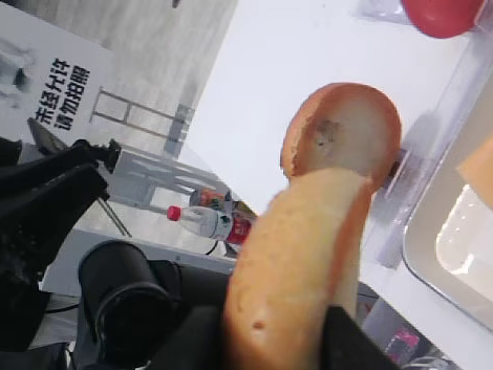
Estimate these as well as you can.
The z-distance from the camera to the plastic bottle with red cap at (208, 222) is 127.8 centimetres.
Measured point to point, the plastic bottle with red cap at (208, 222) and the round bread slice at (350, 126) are 93.1 centimetres apart.
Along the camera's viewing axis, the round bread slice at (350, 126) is 37.3 centimetres out.
